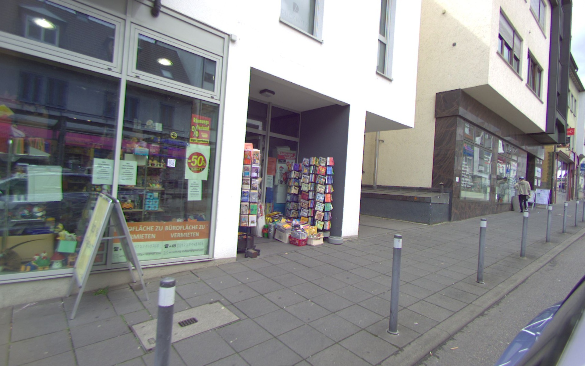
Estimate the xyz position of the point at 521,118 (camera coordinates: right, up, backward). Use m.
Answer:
(10.55, 2.64, -13.68)

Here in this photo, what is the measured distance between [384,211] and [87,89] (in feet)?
30.9

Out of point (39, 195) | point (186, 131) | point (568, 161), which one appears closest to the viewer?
point (186, 131)

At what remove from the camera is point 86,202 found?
6857mm

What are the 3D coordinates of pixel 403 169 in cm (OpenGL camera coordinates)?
(448, 36, -1175)

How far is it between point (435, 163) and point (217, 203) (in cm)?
887

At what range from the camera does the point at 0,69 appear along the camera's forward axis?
302cm

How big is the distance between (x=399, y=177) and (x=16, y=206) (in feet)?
37.5

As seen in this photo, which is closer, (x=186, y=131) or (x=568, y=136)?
(x=186, y=131)

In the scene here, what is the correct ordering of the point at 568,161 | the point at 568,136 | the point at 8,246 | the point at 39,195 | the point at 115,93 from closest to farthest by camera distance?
the point at 115,93 < the point at 8,246 < the point at 39,195 < the point at 568,136 < the point at 568,161

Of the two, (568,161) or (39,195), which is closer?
(39,195)

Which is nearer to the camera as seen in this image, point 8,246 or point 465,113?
point 8,246

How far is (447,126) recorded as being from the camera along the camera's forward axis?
10.5m

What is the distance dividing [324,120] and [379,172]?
20.1ft

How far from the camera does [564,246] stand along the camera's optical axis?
22.8ft

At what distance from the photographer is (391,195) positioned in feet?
34.5

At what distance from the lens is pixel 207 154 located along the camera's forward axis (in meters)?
4.53

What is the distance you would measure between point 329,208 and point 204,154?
122 inches

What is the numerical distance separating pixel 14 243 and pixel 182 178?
4.73 metres

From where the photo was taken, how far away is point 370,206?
11.2 meters

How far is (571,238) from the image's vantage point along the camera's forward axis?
812cm

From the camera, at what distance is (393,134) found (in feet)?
39.9

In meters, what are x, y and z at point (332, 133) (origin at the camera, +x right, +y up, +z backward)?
(1.02, 1.02, -7.04)
